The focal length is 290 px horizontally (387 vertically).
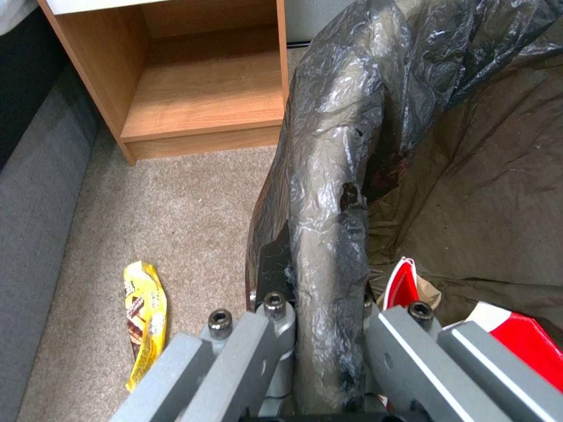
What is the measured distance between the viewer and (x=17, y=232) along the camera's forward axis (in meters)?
0.44

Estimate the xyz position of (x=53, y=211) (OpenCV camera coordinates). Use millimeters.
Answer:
(-412, -4, 515)

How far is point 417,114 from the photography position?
5.11 inches

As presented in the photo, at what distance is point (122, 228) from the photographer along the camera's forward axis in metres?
0.57

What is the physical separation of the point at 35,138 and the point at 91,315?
0.25 m

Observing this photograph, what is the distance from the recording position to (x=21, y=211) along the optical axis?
1.473 feet

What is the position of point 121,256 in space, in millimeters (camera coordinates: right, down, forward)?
(-303, 60, 545)

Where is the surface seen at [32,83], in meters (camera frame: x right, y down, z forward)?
(-0.422, -0.168, 0.483)

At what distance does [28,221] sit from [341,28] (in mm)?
550

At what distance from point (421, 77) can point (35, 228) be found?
0.59m

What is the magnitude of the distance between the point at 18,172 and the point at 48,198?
0.06 metres

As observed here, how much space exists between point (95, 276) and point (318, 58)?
552 millimetres

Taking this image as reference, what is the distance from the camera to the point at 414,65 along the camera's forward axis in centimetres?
12.3

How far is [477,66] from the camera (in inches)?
5.31

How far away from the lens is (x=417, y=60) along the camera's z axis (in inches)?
4.84

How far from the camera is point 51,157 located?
514 mm

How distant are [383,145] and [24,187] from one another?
1.837 feet

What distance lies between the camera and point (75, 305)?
1.664ft
